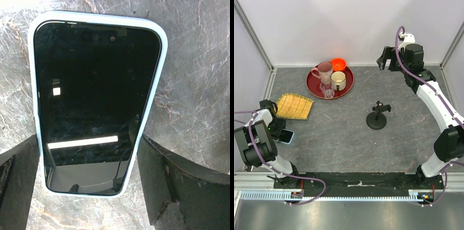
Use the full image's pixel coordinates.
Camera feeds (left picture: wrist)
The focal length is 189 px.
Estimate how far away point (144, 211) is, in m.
0.21
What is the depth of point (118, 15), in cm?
10.3
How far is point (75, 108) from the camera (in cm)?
12.9
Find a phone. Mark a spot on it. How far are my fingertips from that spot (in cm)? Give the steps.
Where the fingertips would meet: at (88, 139), depth ≈ 14.9 cm
Phone: at (95, 86), depth ≈ 12.0 cm
Ahead = object depth − fingertip depth = 12.0 − 14.9 = -2.9 cm
Right of the fingertips ≈ 0.5 cm
Down from the fingertips ≈ -3.7 cm
Distance = √(ahead² + right² + down²) = √((-2.9)² + 0.5² + (-3.7)²) = 4.7 cm
